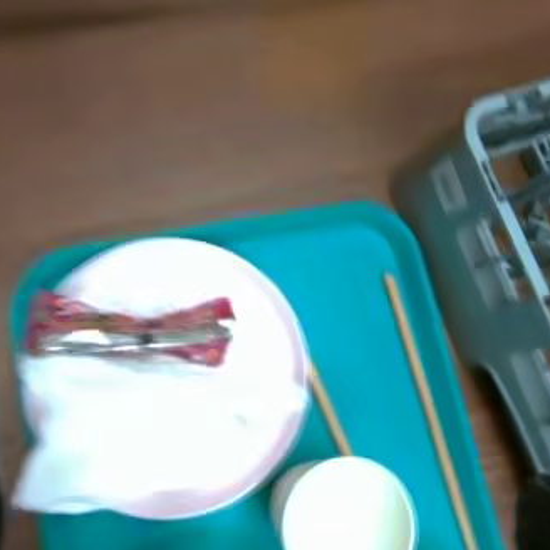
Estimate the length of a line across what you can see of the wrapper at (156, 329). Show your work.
Real span ~ 13.0 cm
Edges: (29, 326), (230, 332)
Span in pixels = sqrt((230 - 29)**2 + (332 - 326)**2) = 201 px
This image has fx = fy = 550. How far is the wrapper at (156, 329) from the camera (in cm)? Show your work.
Distance = focal length * real span / span in pixels = 550 * 13.0 / 201 = 35.6 cm
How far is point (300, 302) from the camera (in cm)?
41.4
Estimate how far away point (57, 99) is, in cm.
41.3
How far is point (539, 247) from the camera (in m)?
0.450
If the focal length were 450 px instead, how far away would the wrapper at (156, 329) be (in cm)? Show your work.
Distance = focal length * real span / span in pixels = 450 * 13.0 / 201 = 29.1 cm
